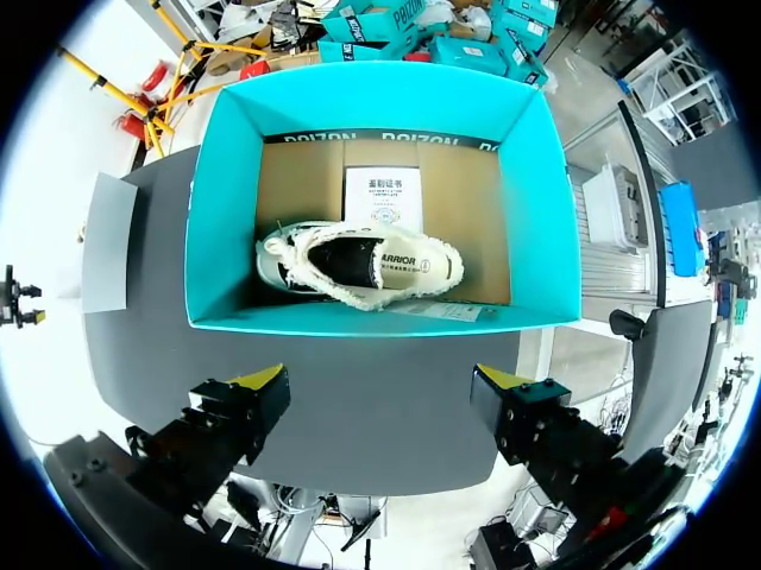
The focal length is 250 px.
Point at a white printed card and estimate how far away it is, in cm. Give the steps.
Pixel: (383, 197)
Edge pixels: (345, 199), (421, 199)
Span in pixels = 421 − 345 = 76 px
Real span ≈ 11.0 cm
Distance = focal length × real span ÷ span in pixels = 250 × 11.0 ÷ 76 = 36.2 cm
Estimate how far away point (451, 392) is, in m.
0.353
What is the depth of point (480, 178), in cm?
34.2
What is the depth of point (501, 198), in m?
0.342
